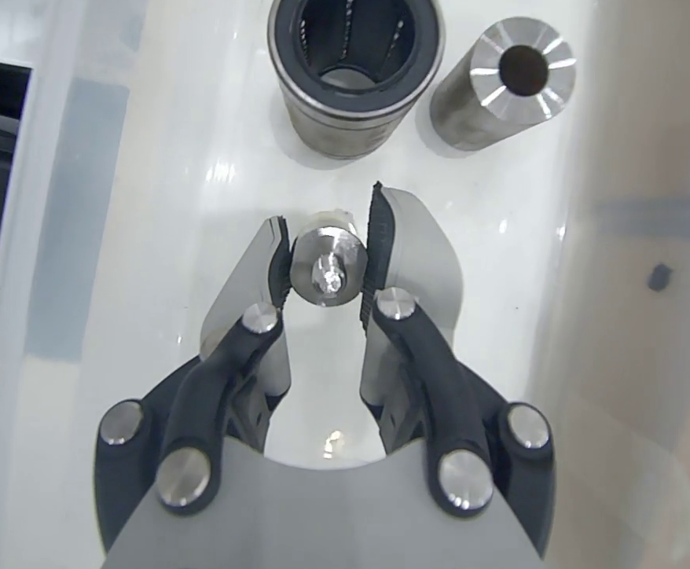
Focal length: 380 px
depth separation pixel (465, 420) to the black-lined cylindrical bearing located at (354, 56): 0.070 meters
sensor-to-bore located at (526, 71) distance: 0.121 meters
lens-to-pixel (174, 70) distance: 0.156 meters
